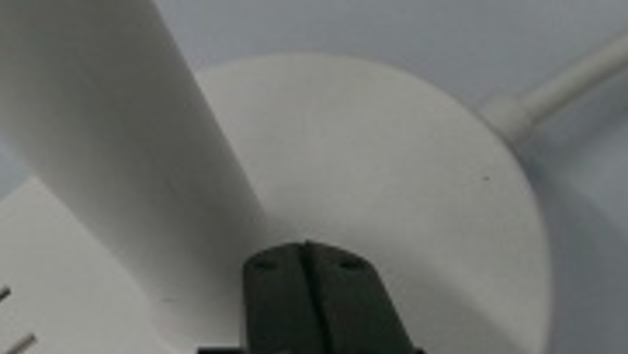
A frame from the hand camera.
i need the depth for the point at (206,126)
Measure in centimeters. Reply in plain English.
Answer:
From the lens, the point at (206,126) is about 9.3 centimeters away.
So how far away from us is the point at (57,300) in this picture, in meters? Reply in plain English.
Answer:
Seen from the camera, the point at (57,300) lies at a depth of 0.134 meters.
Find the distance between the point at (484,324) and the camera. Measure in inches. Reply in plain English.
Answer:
The distance from the camera to the point at (484,324) is 4.5 inches.
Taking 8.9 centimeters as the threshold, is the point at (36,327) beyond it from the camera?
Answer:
Yep.
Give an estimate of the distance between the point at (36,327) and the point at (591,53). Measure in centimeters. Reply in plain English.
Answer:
The point at (591,53) lies at a distance from the point at (36,327) of about 12.3 centimeters.
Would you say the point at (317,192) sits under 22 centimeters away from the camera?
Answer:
Yep.
